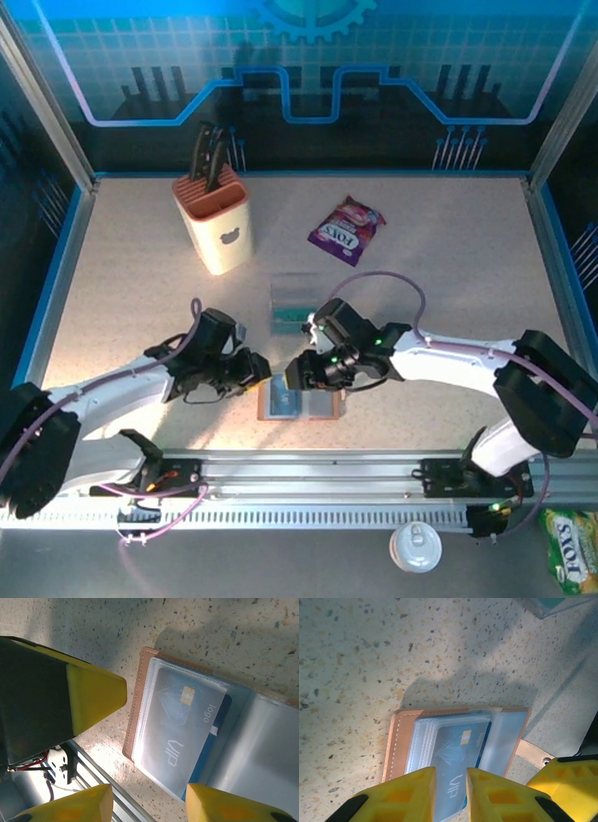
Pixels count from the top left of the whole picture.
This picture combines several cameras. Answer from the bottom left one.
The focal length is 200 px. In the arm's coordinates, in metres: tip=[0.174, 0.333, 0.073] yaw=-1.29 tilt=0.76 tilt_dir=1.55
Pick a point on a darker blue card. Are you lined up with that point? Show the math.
Darker blue card: at (202, 761)
Where the gripper would land if lowered straight down: (199, 759)
Offset right in the image ≈ 0.002 m
Offset up in the image ≈ -0.002 m
Image right, in the arm's axes = (cos(yaw), sin(yaw)) = (cos(-1.29), sin(-1.29)) = (0.277, -0.961)
Image up, in the arm's axes = (-sin(yaw), cos(yaw)) = (0.961, 0.277)
Move = offset right × image right + offset up × image up = 0.002 × (0.277, -0.961) + (-0.002) × (0.961, 0.277) = (-0.001, -0.002) m
New position = tip + move = (0.174, 0.333) + (-0.001, -0.002) = (0.173, 0.331) m
Length of the move = √((-0.001)² + (-0.002)²) = 0.002 m
Lined up (within 0.02 m)? 0.002 < 0.02, so yes
